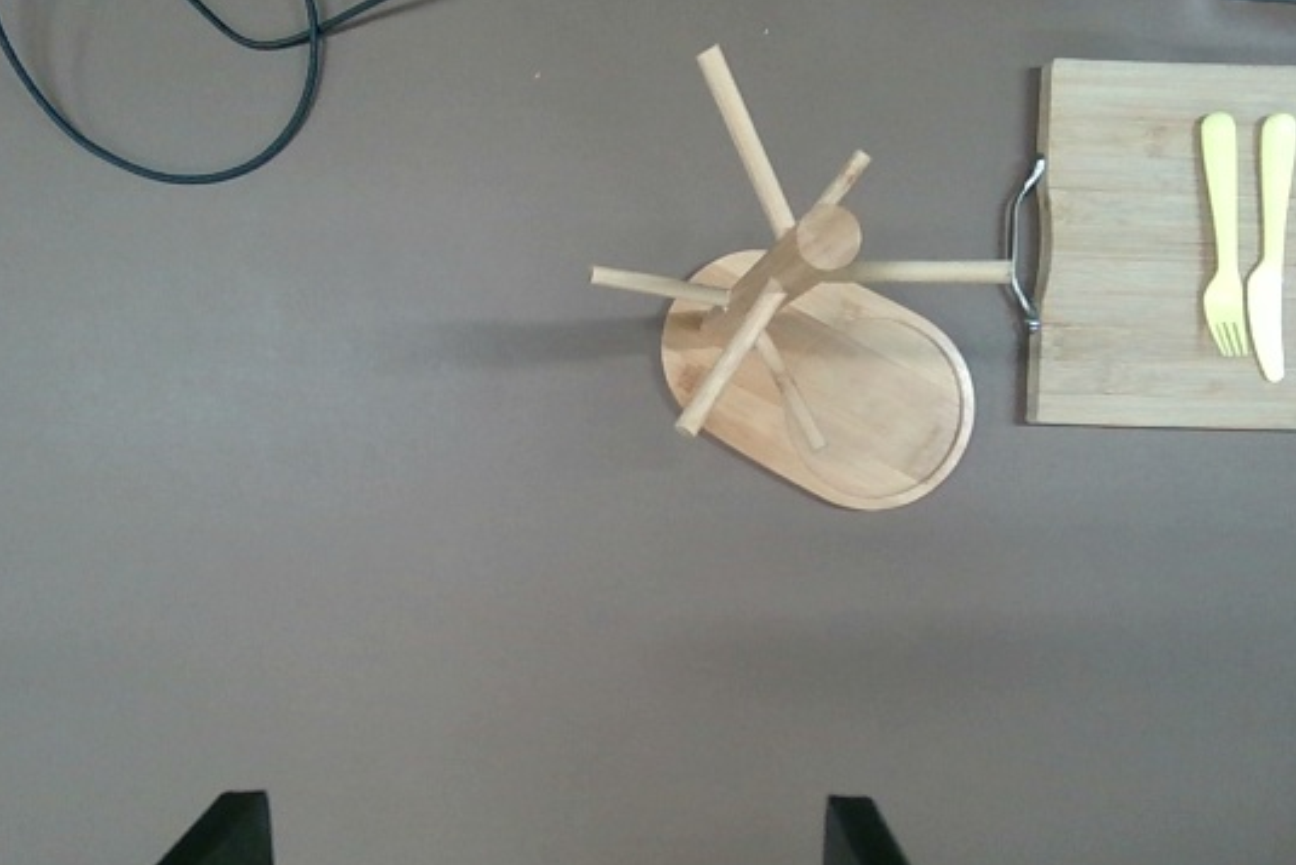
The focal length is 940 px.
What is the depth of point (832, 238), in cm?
34.1
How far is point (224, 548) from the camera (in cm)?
63.1
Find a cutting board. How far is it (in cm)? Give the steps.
Position in the image: (1122, 352)
Edge pixels: (1199, 425), (1207, 66)
Apparent span = sqrt((1207 - 1199)**2 + (425 - 66)**2) = 359 px
True span ~ 23.6 cm
Distance from the camera = focal length * true span / apparent span = 940 * 23.6 / 359 = 61.8 cm
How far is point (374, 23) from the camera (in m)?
0.614
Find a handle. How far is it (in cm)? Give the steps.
Position in the image: (1219, 139)
Edge pixels: (1219, 112), (1219, 267)
Apparent span = 267 - 112 = 155 px
True span ~ 10.0 cm
Distance from the camera = focal length * true span / apparent span = 940 * 10.0 / 155 = 60.6 cm
